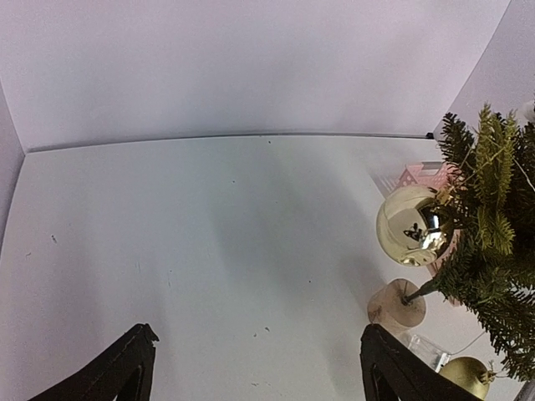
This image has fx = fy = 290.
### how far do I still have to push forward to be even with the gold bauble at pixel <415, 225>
The gold bauble at pixel <415, 225> is 8.4 cm ahead.

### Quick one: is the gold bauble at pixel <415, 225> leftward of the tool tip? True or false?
False.

